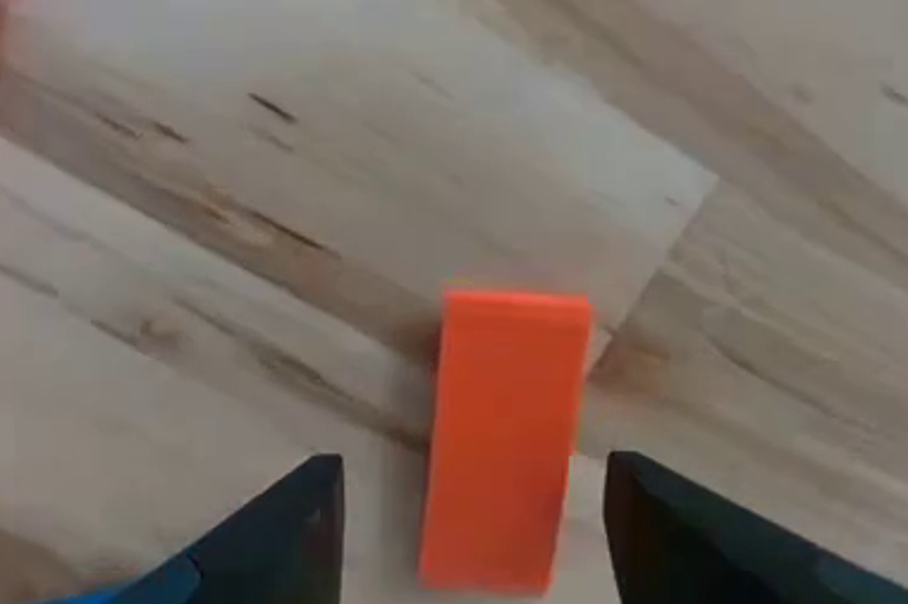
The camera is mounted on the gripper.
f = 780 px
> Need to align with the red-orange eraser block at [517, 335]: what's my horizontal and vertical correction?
Right: 0.4 cm, up: 2.1 cm
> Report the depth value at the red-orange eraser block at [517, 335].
10.5 cm
